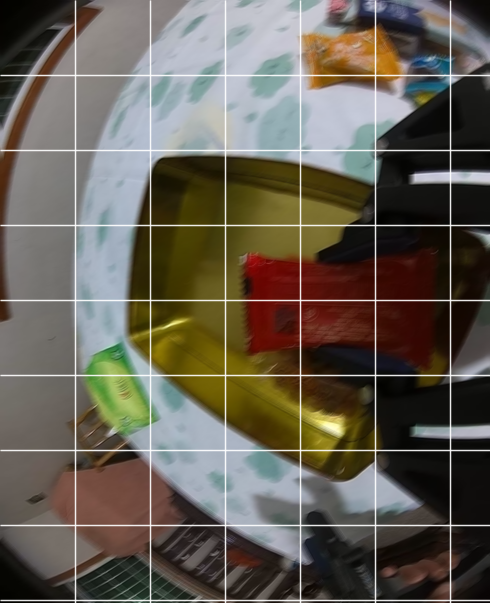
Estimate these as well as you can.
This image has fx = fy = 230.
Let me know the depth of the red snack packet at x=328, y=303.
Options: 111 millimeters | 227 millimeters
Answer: 111 millimeters
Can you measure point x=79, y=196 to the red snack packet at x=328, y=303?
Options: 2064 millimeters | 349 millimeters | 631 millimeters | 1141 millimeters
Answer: 1141 millimeters
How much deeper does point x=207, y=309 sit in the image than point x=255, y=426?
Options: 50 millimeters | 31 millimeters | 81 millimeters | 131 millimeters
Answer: 50 millimeters
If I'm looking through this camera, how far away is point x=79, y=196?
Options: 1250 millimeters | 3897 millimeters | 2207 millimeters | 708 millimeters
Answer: 708 millimeters
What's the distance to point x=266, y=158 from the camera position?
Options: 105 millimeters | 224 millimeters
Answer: 105 millimeters
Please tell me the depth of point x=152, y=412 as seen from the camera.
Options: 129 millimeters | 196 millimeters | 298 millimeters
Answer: 298 millimeters
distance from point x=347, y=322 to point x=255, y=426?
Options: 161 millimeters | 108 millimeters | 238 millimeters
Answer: 108 millimeters
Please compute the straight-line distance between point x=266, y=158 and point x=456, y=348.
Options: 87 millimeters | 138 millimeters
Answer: 138 millimeters
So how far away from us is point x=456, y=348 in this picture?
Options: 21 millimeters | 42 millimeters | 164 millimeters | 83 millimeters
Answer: 83 millimeters
